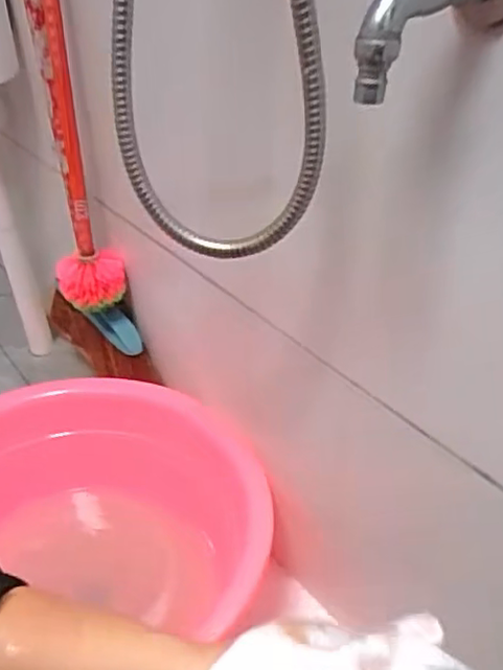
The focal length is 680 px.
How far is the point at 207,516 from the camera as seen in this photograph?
91.6 centimetres

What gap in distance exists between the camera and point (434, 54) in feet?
1.389

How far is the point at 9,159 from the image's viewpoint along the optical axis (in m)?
1.152

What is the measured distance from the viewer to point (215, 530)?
35.94 inches

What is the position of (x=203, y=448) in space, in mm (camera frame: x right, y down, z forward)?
(-67, 159, 908)

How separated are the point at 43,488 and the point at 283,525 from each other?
1.216 ft

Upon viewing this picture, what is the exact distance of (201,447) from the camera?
90.8cm

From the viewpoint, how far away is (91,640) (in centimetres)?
28.1

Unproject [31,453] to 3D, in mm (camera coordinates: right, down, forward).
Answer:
(-326, 177, 956)

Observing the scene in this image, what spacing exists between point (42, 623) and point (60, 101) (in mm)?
718

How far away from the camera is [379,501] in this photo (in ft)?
2.513

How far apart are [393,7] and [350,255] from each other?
0.266 metres

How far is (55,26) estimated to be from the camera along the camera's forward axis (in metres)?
0.770

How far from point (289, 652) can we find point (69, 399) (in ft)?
2.340

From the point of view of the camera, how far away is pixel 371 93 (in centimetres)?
36.8

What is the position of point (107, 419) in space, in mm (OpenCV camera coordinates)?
(-208, 124, 943)
